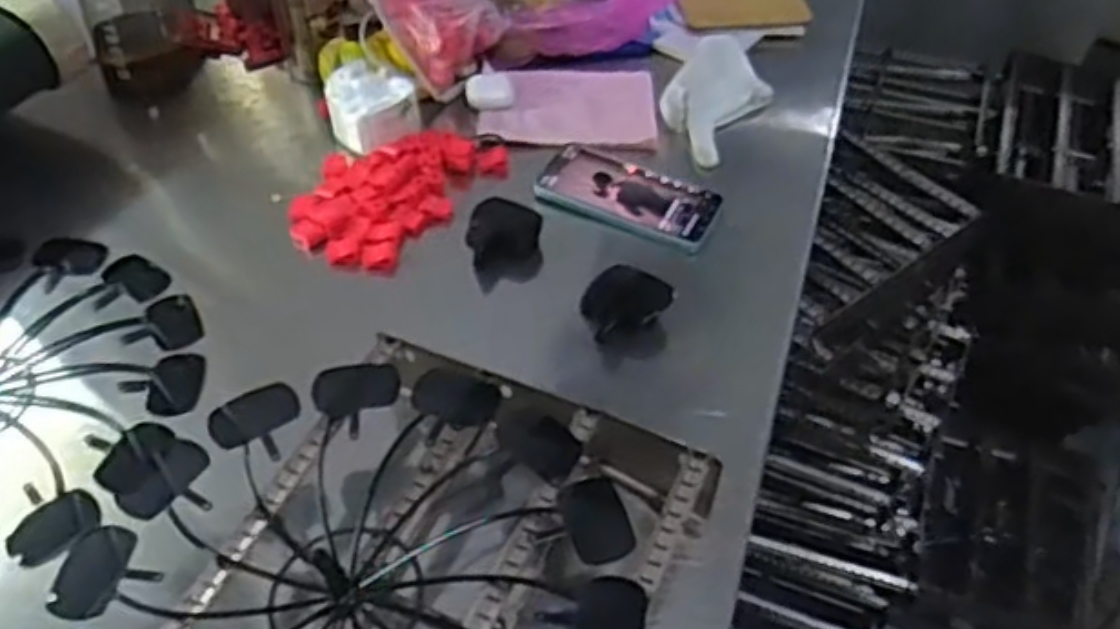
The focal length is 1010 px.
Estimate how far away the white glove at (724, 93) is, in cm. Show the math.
Edge pixels: (742, 42), (669, 128)
Real size ≈ 11.4 cm
Size in the image = sqrt((742 - 669)^2 + (128 - 42)^2) = 113 px
Depth = focal length * real size / size in the image = 1010 * 11.4 / 113 = 101.9 cm
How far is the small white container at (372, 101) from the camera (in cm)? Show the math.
Edge pixels: (325, 107), (420, 107)
Real size ≈ 9.1 cm
Size in the image = 420 - 325 = 95 px
Depth = focal length * real size / size in the image = 1010 * 9.1 / 95 = 96.7 cm
